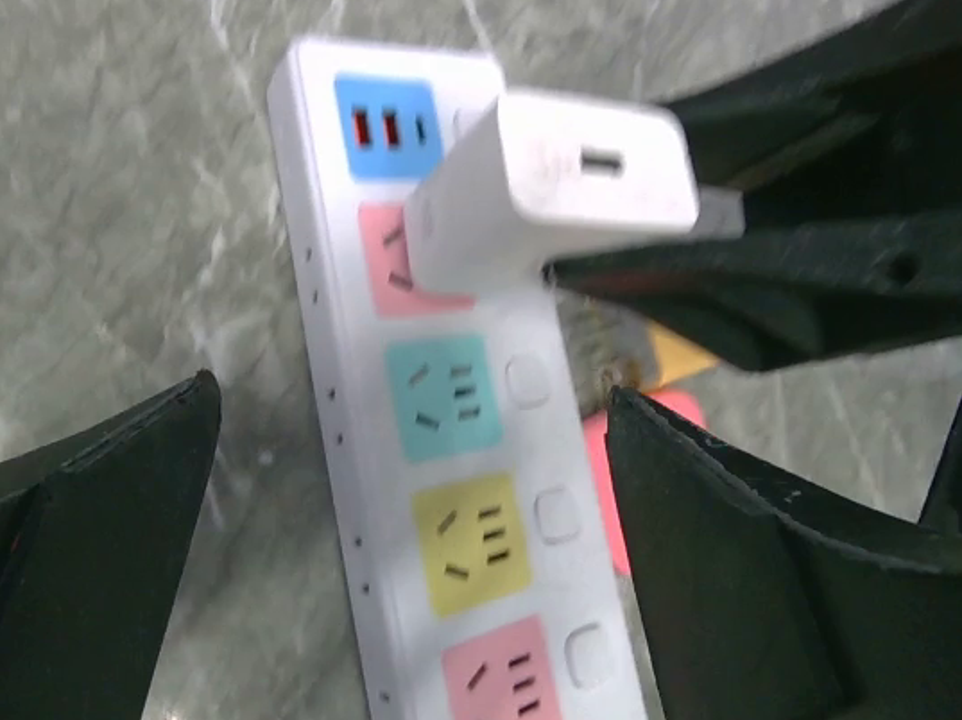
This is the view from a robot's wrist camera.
What is the separation between the fingertips and the white plug? Answer in millimetres. A rough figure will do. Digits only.
Answer:
59
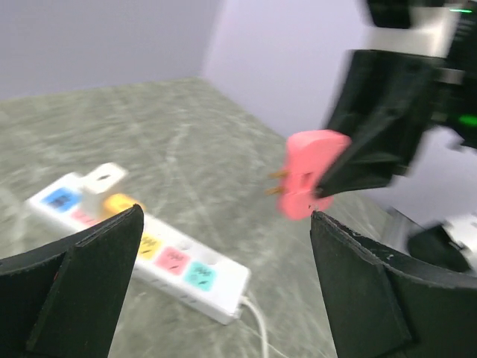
What is the separation between the fingertips and the power strip? Answer in millimetres. A rough figure will do. Digits only.
Answer:
257
